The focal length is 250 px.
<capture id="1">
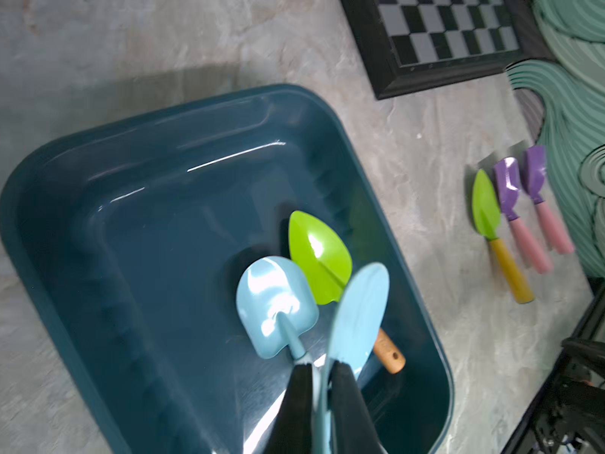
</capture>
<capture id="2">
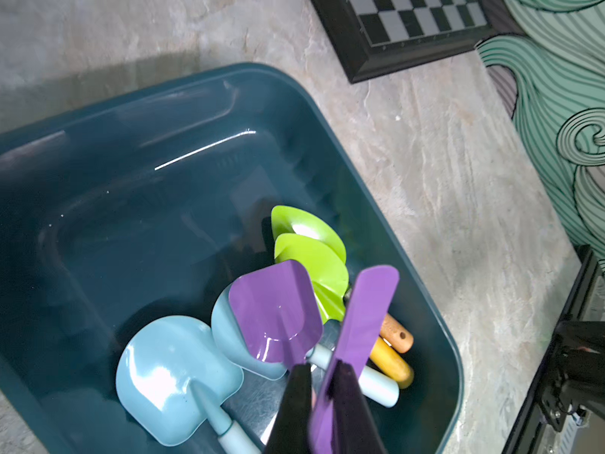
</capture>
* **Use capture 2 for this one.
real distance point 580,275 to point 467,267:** 373 mm
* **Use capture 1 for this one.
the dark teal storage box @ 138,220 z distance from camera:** 232 mm
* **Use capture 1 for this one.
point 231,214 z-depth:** 260 mm
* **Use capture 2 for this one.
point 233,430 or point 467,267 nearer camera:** point 233,430
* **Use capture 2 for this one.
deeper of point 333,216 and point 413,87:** point 413,87
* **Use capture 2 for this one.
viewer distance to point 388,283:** 101 mm
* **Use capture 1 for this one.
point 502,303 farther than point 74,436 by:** 192 mm
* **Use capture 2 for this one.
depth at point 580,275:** 500 mm
